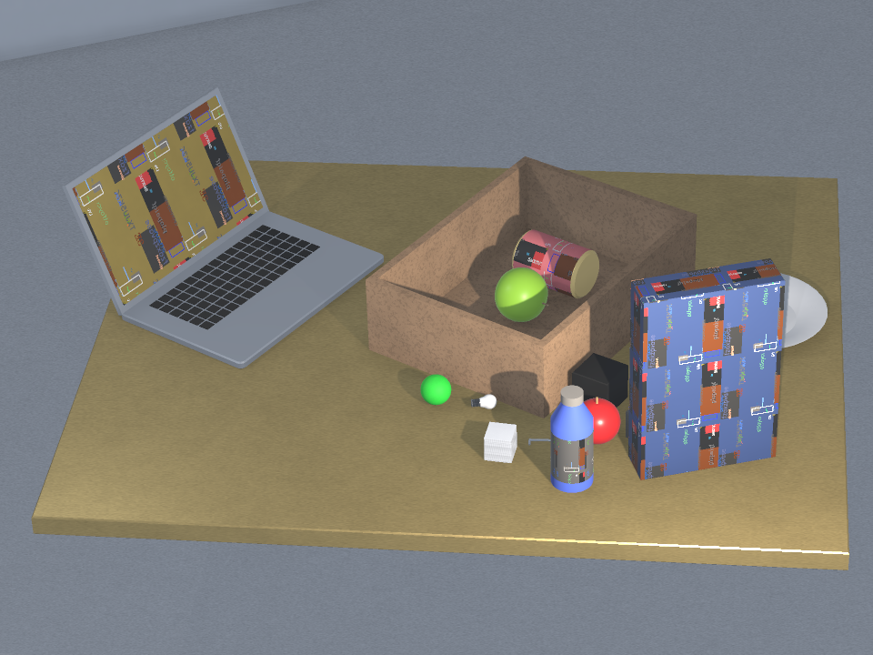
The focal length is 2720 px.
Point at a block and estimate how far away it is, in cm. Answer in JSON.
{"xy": [500, 442], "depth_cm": 364.4}
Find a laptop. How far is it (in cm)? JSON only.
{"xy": [205, 240], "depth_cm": 408.4}
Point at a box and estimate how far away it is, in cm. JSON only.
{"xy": [705, 367], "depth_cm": 354.1}
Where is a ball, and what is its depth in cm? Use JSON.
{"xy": [436, 389], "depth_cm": 374.5}
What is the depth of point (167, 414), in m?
3.773
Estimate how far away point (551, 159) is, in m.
5.546
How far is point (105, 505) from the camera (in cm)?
360.9
